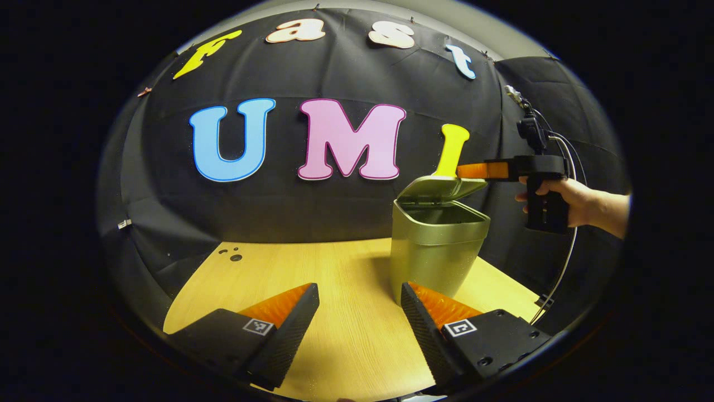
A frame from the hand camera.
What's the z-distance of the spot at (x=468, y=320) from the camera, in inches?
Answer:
2.5 inches
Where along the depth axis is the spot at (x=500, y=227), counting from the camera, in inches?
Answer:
30.6 inches
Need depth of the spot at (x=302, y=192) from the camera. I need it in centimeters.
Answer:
58.0 centimeters
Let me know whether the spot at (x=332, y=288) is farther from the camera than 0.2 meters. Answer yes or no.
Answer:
yes
